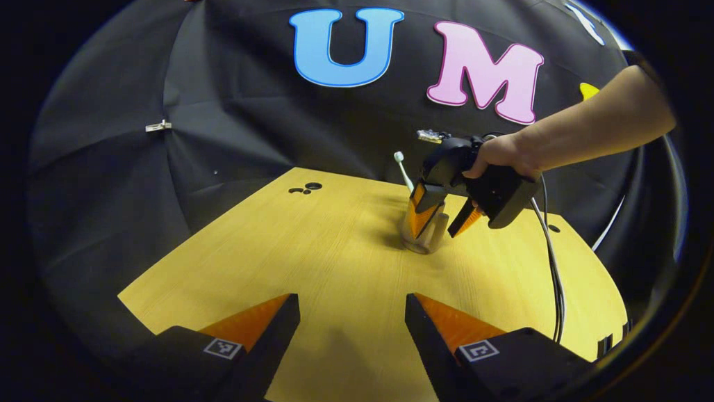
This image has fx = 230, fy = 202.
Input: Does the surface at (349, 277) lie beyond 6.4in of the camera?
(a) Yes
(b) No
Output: a
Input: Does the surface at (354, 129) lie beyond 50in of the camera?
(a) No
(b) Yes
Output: a
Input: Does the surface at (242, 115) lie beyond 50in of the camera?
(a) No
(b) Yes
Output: a
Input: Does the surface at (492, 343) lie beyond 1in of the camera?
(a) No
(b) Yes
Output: b
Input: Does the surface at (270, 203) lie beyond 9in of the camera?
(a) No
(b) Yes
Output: b
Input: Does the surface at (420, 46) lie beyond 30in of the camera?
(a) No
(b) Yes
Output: a
